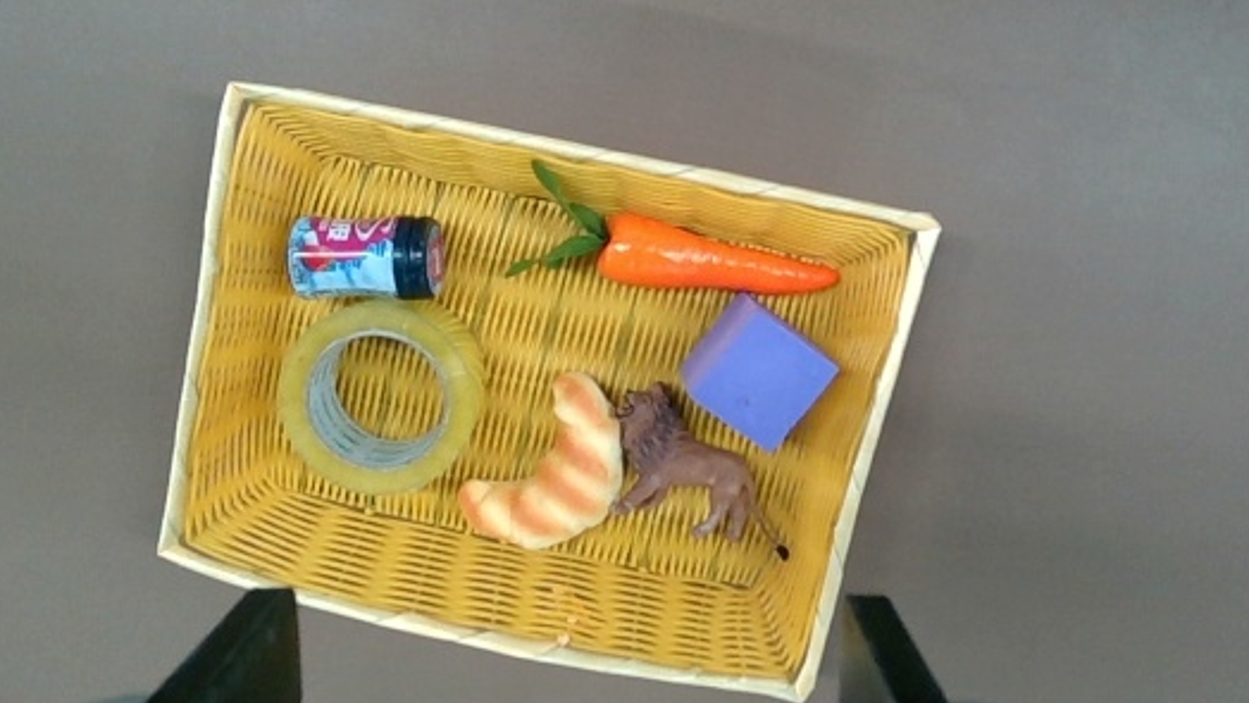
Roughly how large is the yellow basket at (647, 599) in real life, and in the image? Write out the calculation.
Actual span: about 38.3 cm
Edge pixels: (193, 329), (868, 464)
Span in the image = sqrt((868 - 193)^2 + (464 - 329)^2) = 688 px
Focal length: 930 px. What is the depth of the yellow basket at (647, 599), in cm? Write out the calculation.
Distance from the camera = focal length * actual span / span in the image = 930 * 38.3 / 688 = 51.8 cm
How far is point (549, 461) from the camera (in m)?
0.555
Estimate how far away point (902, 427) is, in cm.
57.8
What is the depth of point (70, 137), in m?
0.557
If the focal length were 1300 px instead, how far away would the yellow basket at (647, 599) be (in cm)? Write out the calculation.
Distance from the camera = focal length * actual span / span in the image = 1300 * 38.3 / 688 = 72.4 cm
